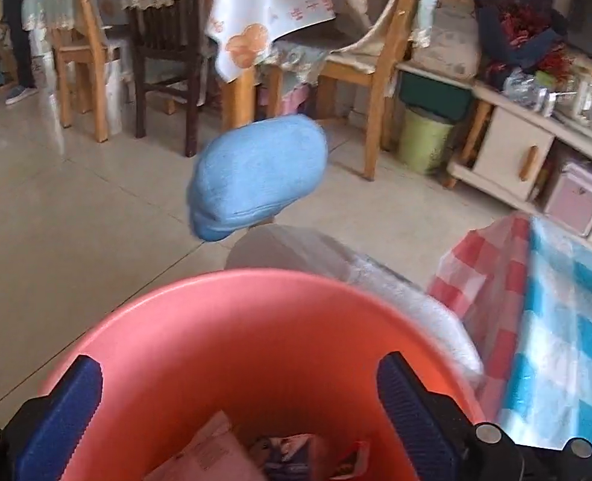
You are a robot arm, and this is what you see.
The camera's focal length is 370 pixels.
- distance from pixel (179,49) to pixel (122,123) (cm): 58
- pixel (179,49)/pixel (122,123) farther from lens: pixel (122,123)
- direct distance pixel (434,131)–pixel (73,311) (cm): 138
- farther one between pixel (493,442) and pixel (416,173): pixel (416,173)
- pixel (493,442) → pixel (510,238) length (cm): 41
